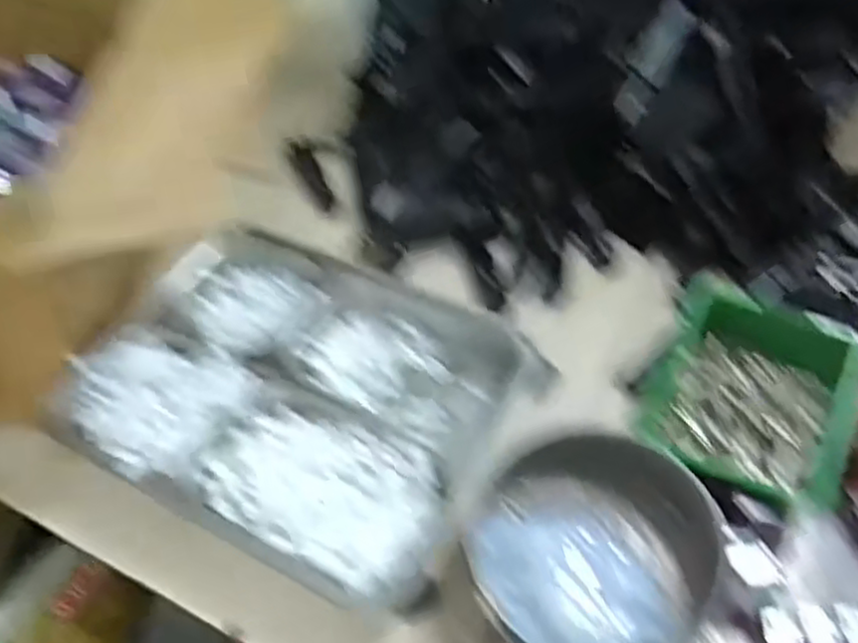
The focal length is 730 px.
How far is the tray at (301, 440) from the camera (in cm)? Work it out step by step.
Edges: (67, 363), (427, 578)
True span: about 29.2 cm
Apparent span = sqrt((427 - 67)^2 + (578 - 363)^2) = 419 px
Depth = focal length * true span / apparent span = 730 * 29.2 / 419 = 50.9 cm
